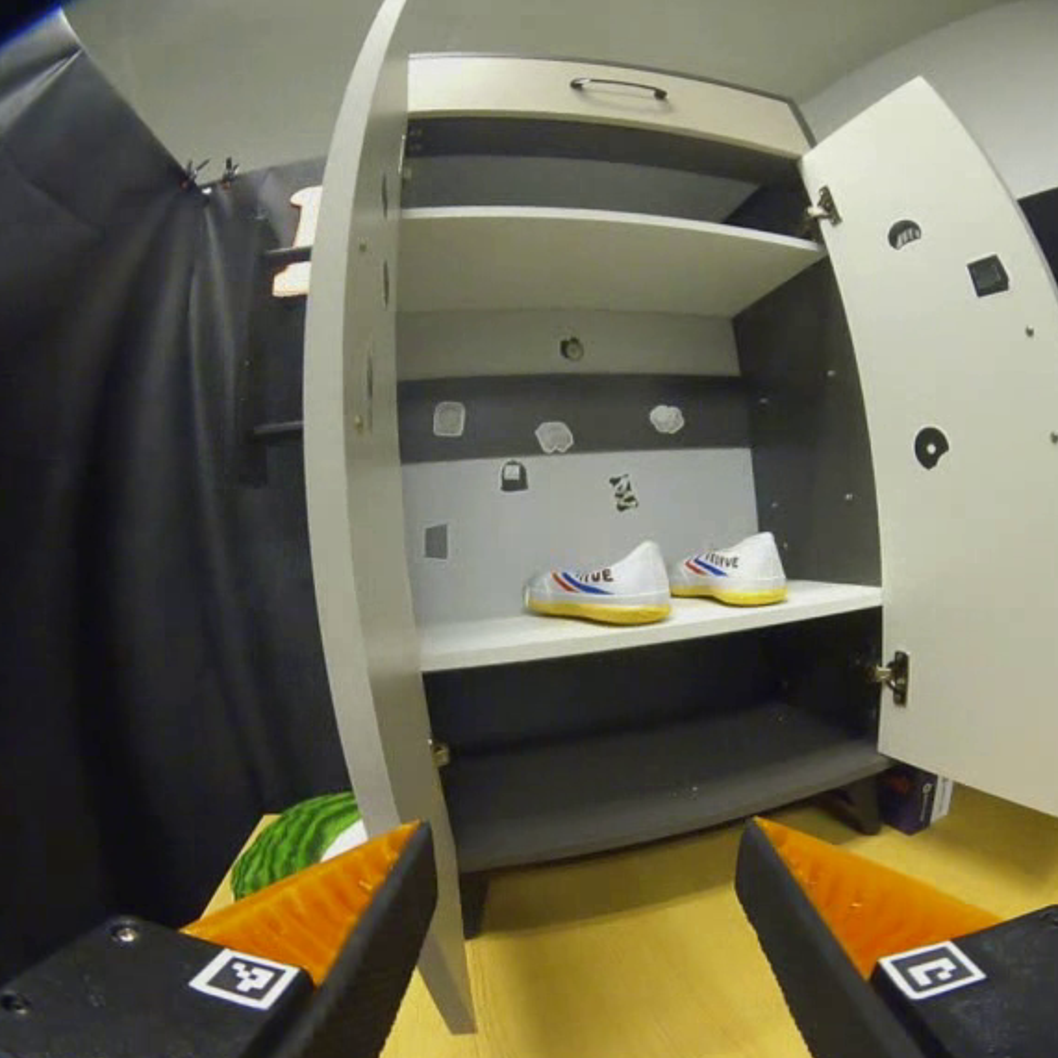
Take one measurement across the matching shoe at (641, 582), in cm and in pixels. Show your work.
Physical span ≈ 25.0 cm
Edges: (524, 601), (778, 562)
Span in pixels = √((778 - 524)² + (601 - 562)²) = 257 px
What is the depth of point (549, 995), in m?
0.339
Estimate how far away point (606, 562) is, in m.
0.748
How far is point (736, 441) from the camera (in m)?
0.779
